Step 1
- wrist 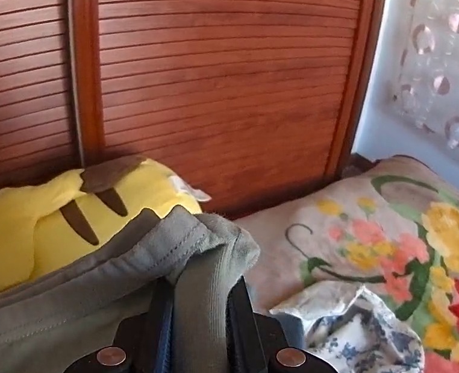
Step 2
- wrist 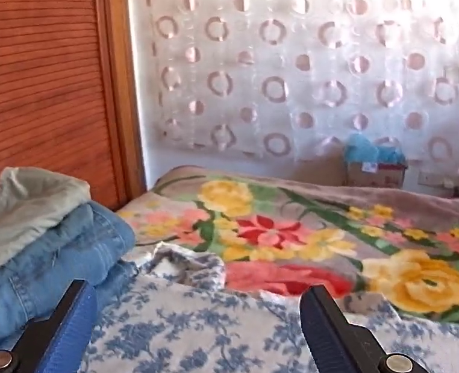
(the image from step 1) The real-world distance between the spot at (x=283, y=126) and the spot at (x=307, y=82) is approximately five inches.
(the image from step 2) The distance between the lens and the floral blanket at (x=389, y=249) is forty inches.
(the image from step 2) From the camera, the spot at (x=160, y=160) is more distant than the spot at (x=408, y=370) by ninety-three inches.
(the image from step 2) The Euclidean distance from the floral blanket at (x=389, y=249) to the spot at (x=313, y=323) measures forty inches.
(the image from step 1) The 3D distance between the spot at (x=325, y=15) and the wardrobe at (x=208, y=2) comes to twelve inches.
